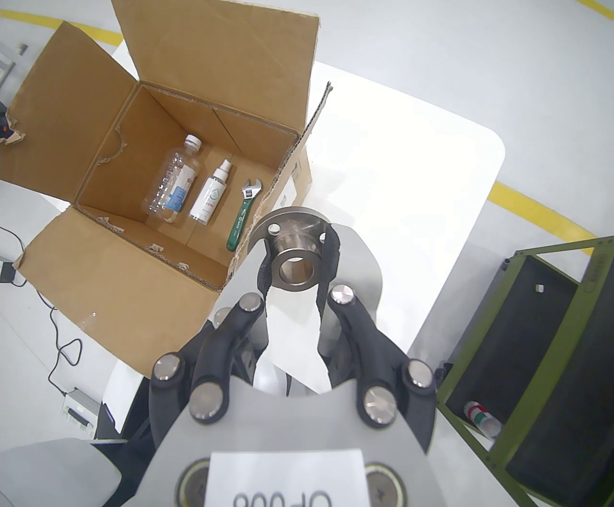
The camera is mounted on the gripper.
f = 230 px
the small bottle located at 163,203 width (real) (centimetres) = 6
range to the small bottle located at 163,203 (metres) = 0.44
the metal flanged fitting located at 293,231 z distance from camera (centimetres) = 13
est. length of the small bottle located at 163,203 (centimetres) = 18
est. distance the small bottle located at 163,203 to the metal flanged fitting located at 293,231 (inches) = 16
